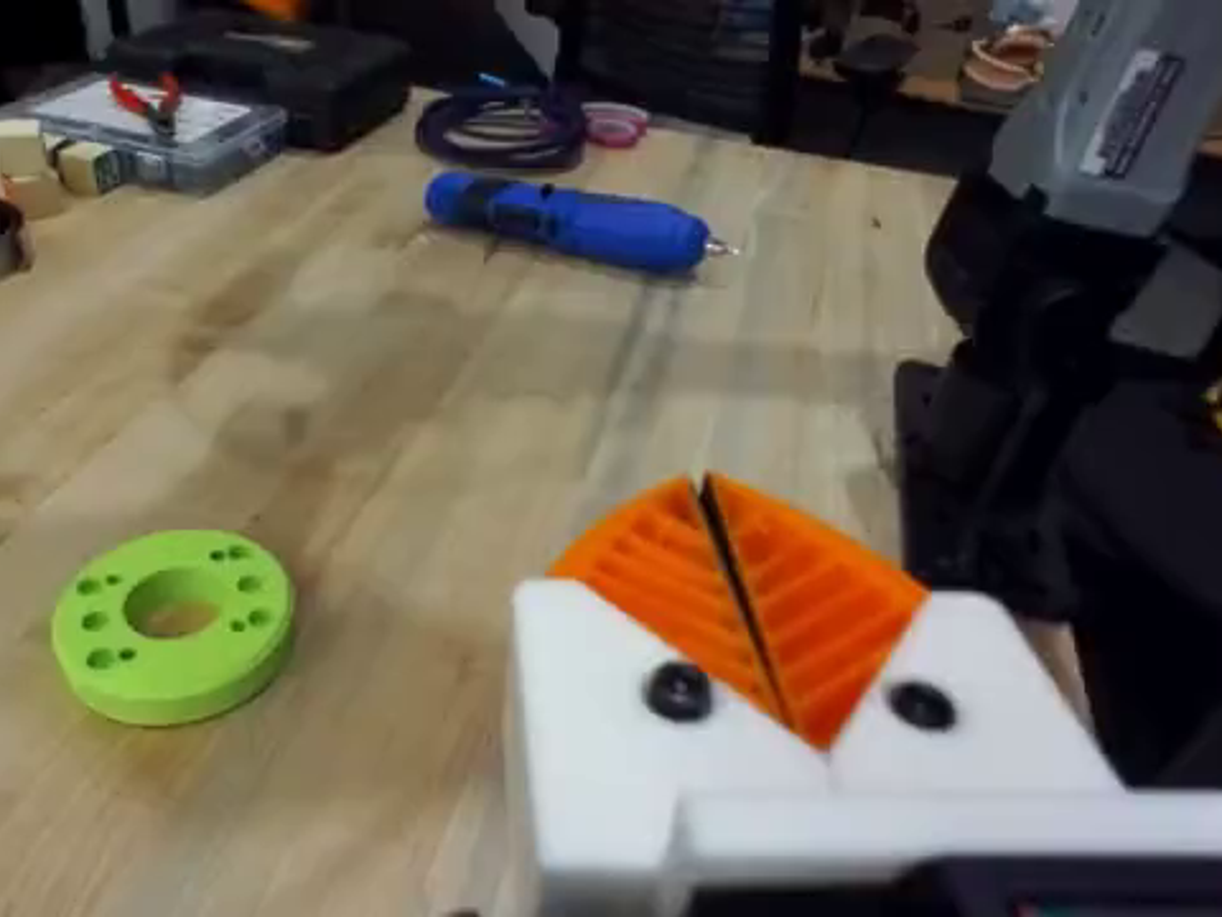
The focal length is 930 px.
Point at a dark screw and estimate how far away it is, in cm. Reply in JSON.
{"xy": [678, 686], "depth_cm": 11.1}
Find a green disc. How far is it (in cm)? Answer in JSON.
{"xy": [174, 602], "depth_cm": 37.4}
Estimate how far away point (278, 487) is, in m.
0.442
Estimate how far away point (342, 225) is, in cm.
68.3
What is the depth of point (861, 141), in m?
1.516
